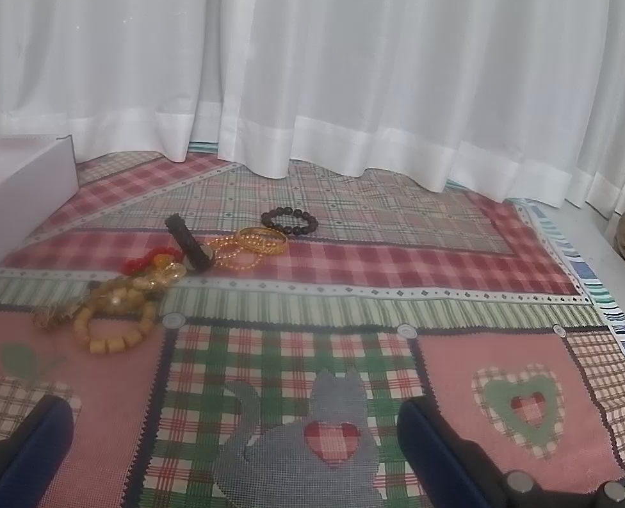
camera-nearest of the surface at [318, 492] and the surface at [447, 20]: surface at [318, 492]
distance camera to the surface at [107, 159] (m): 0.67
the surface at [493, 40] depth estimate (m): 0.61
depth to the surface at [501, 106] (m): 0.68
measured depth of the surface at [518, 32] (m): 0.59
